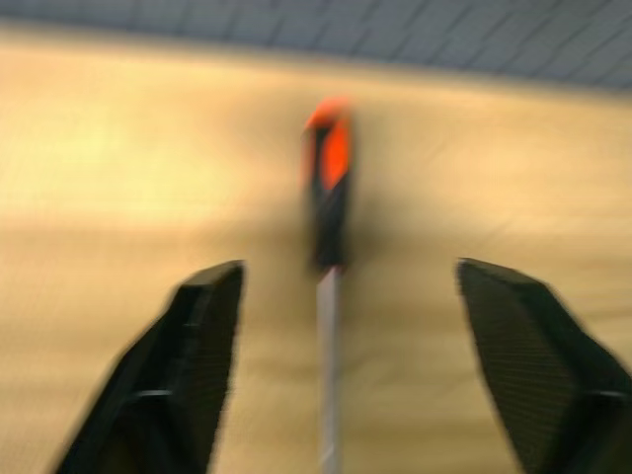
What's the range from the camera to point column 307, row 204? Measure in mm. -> Maybe 206 mm.
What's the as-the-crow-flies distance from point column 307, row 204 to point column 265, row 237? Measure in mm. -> My estimate is 29 mm.
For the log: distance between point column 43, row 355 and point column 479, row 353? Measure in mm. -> Just about 172 mm.
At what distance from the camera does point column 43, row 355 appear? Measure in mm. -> Roughly 164 mm from the viewpoint.
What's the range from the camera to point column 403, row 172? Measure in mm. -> Estimated at 226 mm.
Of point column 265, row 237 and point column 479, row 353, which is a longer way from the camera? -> I'd go with point column 265, row 237.
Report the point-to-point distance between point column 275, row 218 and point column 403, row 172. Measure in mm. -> That's roughly 81 mm.
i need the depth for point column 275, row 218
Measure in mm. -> 201 mm or so.
